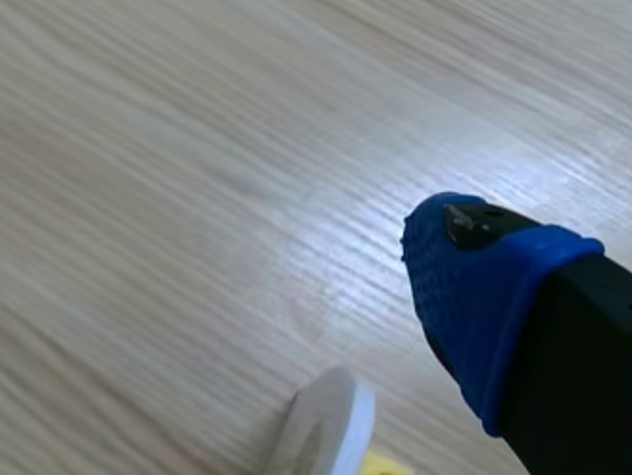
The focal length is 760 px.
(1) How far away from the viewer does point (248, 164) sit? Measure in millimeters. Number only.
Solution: 269
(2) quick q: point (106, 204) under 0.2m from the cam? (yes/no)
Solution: no
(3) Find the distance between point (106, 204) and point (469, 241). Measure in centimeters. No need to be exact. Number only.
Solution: 18
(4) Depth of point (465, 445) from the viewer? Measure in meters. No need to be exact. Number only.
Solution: 0.26
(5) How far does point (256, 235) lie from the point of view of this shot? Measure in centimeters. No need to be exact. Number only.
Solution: 26
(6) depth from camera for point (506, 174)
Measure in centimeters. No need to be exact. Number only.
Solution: 29
